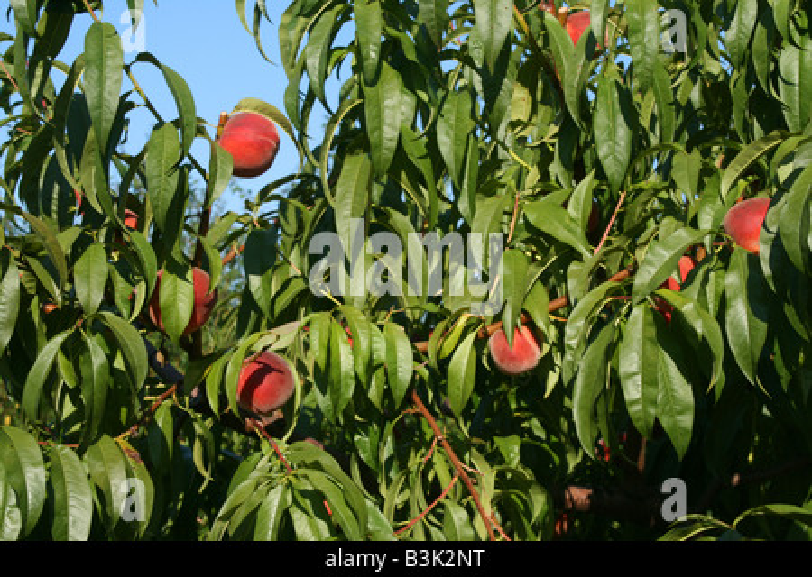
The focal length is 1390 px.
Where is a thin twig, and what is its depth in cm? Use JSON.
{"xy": [455, 462], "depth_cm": 151.7}
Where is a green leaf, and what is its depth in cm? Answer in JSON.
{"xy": [673, 392], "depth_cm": 131.1}
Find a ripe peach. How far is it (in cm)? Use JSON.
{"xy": [199, 302], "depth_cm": 158.4}
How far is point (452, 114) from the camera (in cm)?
142.5
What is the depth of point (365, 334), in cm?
141.7
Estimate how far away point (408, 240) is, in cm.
150.5
